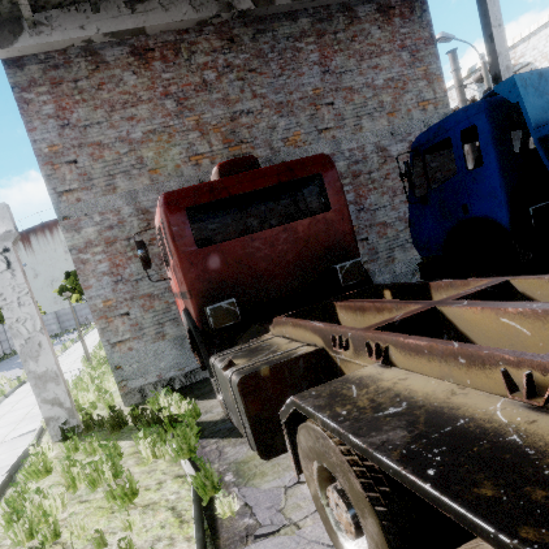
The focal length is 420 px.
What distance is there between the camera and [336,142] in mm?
11242

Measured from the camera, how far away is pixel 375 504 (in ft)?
6.95

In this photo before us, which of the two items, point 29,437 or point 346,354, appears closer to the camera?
point 346,354

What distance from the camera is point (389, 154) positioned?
11.7 meters

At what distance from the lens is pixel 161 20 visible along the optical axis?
921cm

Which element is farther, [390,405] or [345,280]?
[345,280]

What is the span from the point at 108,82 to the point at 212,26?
2.79 m

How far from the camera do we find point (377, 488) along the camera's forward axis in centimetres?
217

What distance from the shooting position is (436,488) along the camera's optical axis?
4.71 ft

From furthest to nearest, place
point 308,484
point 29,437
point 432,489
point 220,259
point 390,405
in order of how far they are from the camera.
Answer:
1. point 29,437
2. point 220,259
3. point 308,484
4. point 390,405
5. point 432,489

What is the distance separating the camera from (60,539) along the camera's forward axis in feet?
14.0

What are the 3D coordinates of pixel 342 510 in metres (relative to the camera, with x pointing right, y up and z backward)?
(0.44, -1.53, -2.56)

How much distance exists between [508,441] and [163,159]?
31.1ft

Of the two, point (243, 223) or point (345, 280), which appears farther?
point (243, 223)

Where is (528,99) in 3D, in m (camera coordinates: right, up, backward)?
(3.41, 2.31, -6.26)

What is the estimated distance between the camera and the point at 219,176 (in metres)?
6.75

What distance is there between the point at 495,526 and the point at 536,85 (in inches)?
266

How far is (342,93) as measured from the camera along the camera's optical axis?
11368 mm

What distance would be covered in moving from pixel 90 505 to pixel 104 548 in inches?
46.3

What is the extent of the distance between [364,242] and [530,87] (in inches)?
215

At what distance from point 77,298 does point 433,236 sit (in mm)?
68979

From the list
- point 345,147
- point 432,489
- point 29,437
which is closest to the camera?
point 432,489

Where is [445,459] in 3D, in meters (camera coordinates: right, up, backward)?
(0.66, -0.73, -1.59)
